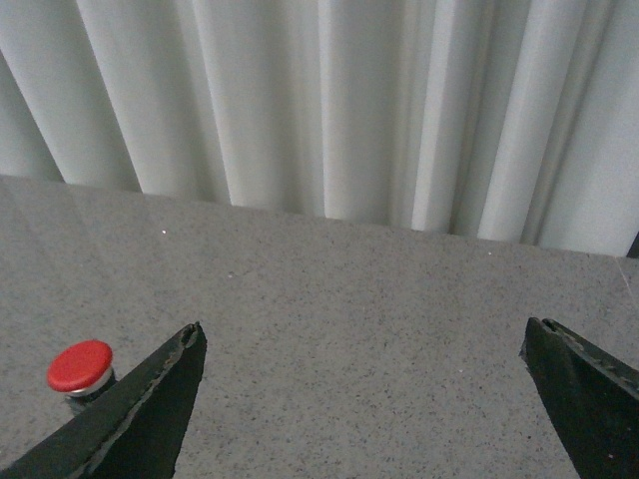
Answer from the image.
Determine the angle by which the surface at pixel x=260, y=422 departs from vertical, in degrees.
about 90°

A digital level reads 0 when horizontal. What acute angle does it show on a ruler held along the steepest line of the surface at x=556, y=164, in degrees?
about 89°

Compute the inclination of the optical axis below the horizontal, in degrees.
about 35°

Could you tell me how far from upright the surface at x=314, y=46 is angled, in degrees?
about 0°

